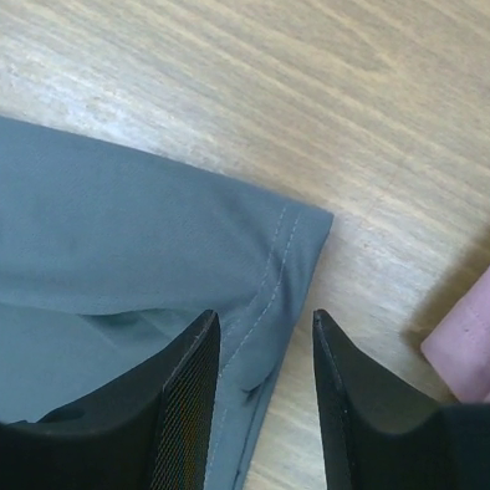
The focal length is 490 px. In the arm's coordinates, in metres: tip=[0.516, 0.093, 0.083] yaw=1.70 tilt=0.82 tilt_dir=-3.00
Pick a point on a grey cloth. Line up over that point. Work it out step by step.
Grey cloth: pixel (49, 256)
Spot straight below the gripper: (270, 296)
Gap right in the picture: about -0.092 m
Gap up in the picture: about 0.018 m
Picture right, in the arm's axes = (cos(yaw), sin(yaw)) = (cos(1.70), sin(1.70)) = (-0.129, 0.992)
Picture up, in the arm's axes = (-sin(yaw), cos(yaw)) = (-0.992, -0.129)
Move = gap right * picture right + gap up * picture up = -0.092 * (-0.129, 0.992) + 0.018 * (-0.992, -0.129) = (-0.006, -0.094) m
New position = tip + move = (0.516, 0.093) + (-0.006, -0.094) = (0.510, -0.001) m
Distance to move = sqrt((-0.006)^2 + (-0.094)^2) = 0.094 m
Lined up before the move (within 0.02 m)? 0.094 >= 0.02, so no
